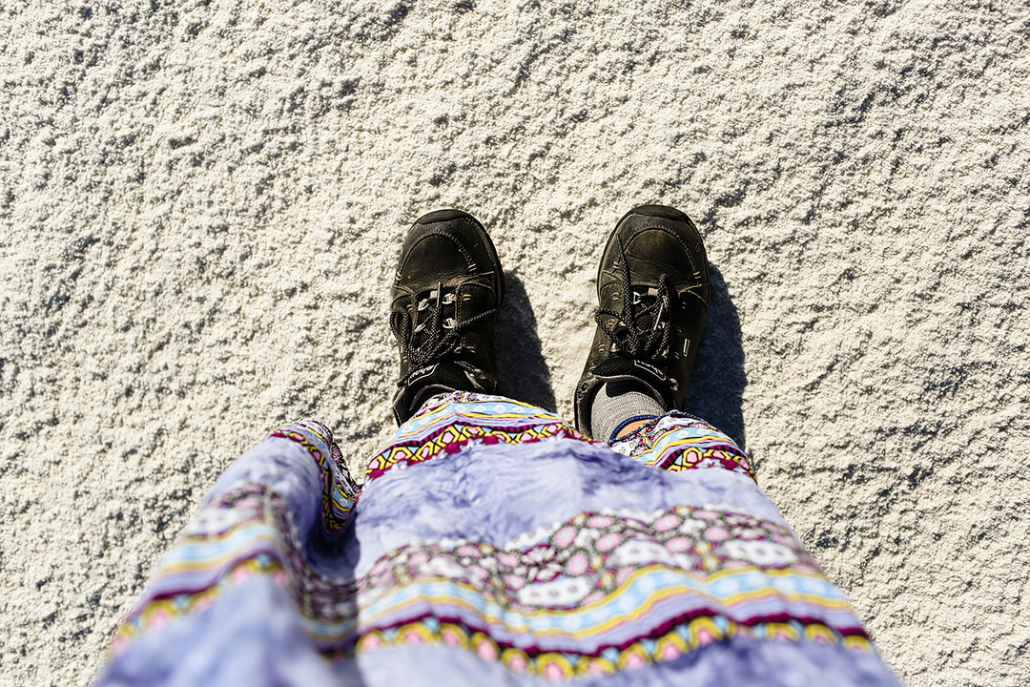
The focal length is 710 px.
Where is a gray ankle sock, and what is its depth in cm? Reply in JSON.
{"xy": [619, 406], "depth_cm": 62.0}
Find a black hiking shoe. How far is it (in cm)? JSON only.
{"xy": [648, 308], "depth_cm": 63.4}
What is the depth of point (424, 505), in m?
0.424
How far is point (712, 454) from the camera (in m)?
0.472
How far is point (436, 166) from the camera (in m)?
0.655
